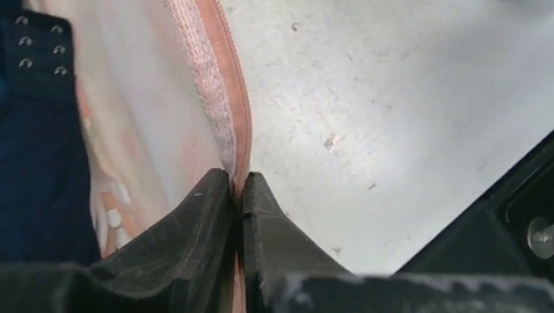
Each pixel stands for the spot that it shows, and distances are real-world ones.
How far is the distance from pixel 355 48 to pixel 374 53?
0.64 inches

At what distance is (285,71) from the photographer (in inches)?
12.95

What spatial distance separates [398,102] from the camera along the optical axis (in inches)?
14.22

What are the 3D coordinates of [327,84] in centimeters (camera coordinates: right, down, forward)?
(3.4, -5.0, 34.1)

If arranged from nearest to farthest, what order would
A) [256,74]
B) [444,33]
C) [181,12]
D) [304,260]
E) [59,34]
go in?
[304,260] → [181,12] → [59,34] → [256,74] → [444,33]

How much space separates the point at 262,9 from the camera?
0.33m

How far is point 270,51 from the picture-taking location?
0.33 metres

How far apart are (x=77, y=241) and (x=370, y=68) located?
0.22 m

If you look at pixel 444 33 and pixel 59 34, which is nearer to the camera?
pixel 59 34

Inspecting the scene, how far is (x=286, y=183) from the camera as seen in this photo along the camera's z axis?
0.32 m

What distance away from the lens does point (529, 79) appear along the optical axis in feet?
1.34

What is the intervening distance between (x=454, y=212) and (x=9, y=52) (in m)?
0.30

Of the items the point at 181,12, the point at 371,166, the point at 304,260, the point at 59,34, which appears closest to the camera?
the point at 304,260

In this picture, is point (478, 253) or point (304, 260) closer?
point (304, 260)

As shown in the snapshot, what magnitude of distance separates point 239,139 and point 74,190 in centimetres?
15.2

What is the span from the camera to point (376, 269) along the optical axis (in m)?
0.34

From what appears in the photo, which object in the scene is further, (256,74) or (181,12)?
(256,74)

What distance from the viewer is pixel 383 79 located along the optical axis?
35.9 cm

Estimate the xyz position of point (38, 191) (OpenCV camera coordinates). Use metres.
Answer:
(-0.115, 0.017, 0.237)

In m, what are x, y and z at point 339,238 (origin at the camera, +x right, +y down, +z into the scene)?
(0.040, 0.053, 0.334)

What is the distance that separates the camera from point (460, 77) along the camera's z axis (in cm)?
38.4

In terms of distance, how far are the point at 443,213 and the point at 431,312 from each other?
13.86 inches
